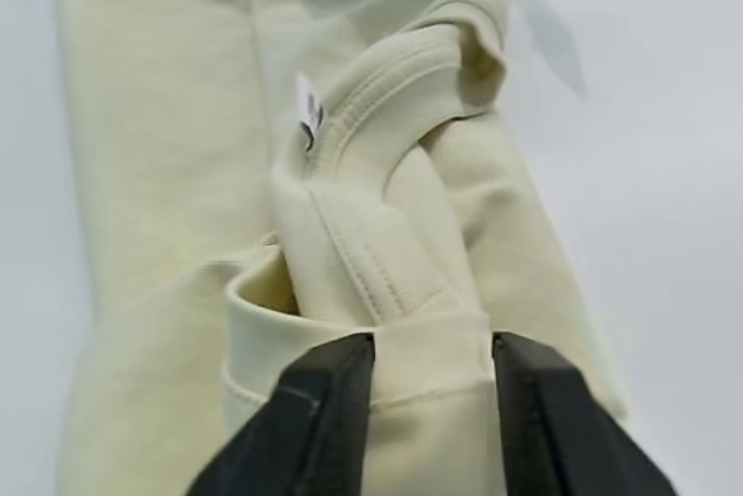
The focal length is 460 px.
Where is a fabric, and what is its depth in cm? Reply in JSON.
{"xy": [246, 248], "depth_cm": 13.7}
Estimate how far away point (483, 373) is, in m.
0.11
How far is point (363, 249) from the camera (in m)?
0.12
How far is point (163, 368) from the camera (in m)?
0.12
